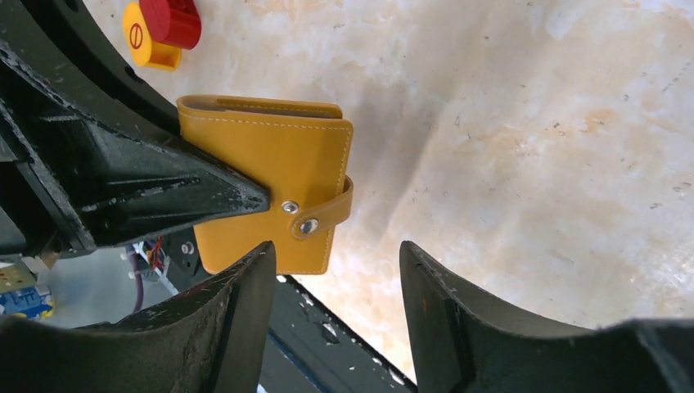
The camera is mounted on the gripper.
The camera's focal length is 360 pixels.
how far do I still have to push forward to be even with the card holder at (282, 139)
1: 0.04 m 2: 0.08 m
-> 1
left or right for the card holder
1: right 2: left
-> 2
